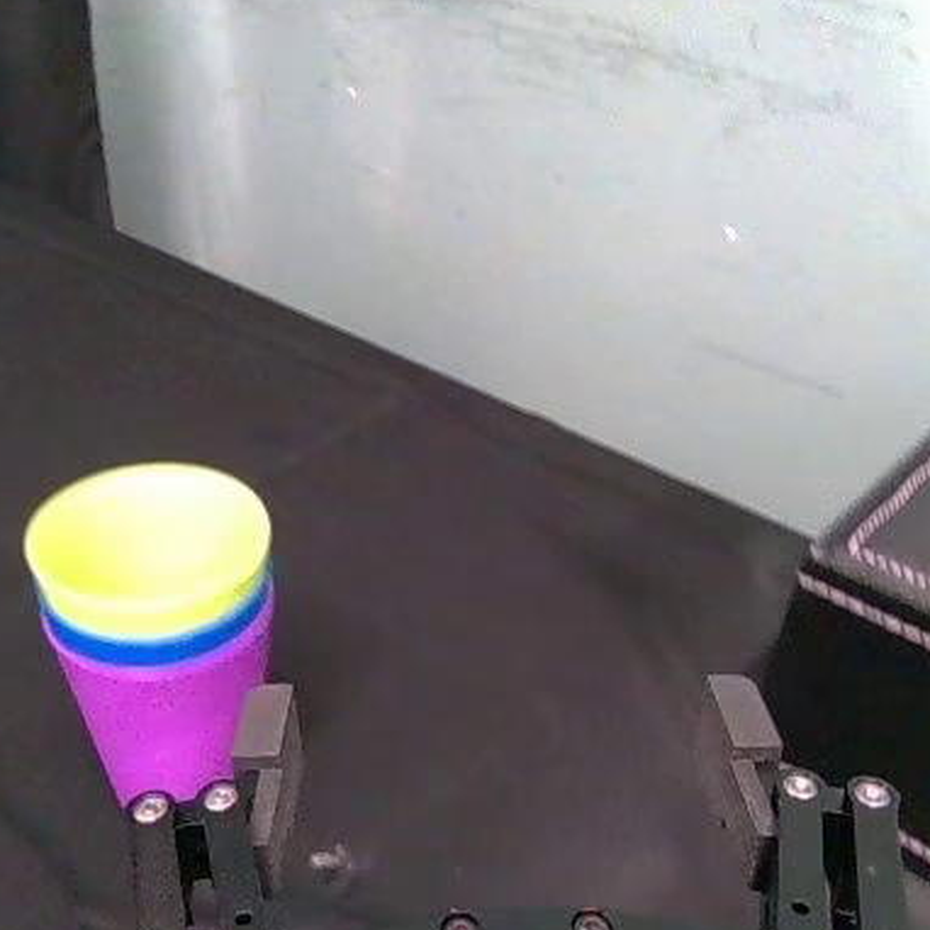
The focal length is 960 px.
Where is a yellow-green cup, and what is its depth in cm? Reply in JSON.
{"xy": [144, 551], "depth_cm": 27.1}
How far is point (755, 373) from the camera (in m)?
0.728
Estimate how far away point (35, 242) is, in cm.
72.0
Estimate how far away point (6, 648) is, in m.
0.367
